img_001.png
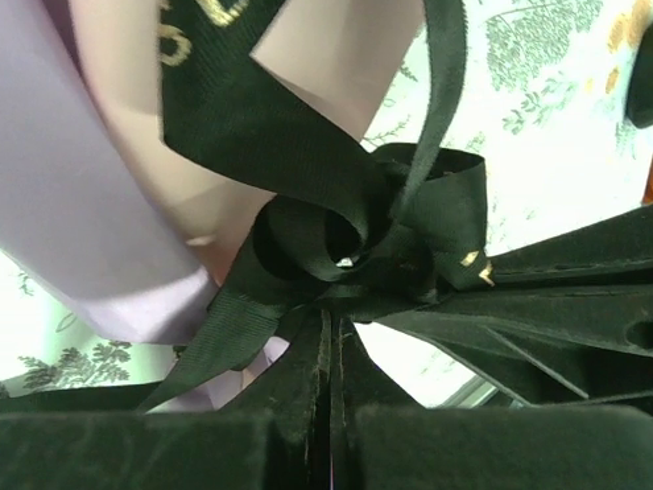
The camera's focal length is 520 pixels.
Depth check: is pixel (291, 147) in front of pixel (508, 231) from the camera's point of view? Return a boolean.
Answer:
True
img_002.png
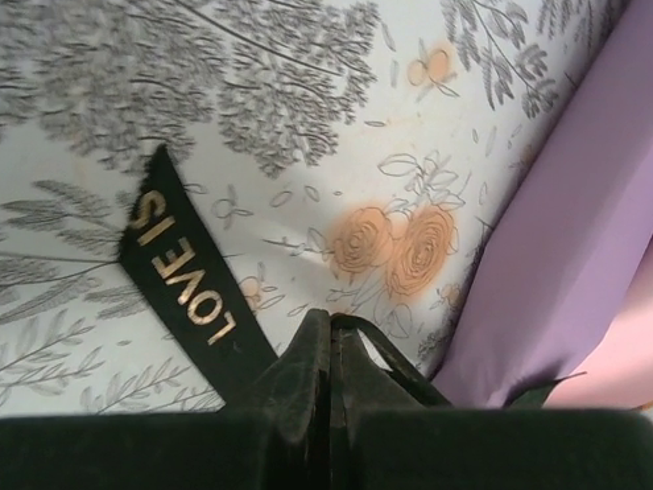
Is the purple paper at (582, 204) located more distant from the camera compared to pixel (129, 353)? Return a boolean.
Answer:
True
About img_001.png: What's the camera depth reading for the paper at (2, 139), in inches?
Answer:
4.7
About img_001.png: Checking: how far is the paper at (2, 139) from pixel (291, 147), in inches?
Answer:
2.7
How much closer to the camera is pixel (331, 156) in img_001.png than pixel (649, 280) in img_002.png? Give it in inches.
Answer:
6.3
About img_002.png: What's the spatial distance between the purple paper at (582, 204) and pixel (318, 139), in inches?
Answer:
5.5
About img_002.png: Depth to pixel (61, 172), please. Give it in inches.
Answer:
4.5
